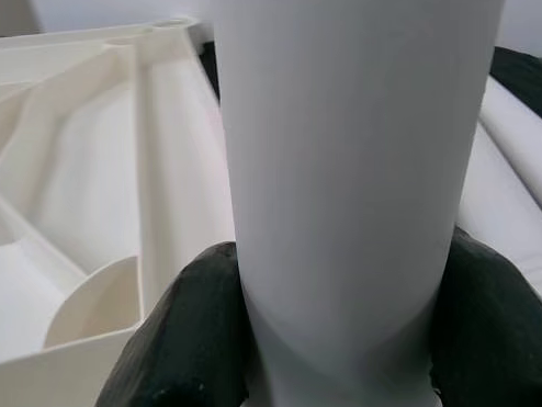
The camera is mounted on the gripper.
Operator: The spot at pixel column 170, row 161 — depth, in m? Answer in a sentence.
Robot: I'd estimate 0.260 meters.
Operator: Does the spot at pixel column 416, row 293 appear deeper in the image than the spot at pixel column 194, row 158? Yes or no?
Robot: no
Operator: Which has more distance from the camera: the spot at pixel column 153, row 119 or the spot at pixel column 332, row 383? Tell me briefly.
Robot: Farther: the spot at pixel column 153, row 119
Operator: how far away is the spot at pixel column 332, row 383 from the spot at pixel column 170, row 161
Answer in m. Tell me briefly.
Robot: roughly 0.209 meters
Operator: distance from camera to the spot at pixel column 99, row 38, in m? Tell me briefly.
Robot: Roughly 0.437 meters from the viewpoint.
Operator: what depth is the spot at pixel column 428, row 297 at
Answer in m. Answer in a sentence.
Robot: It's 0.066 meters away.
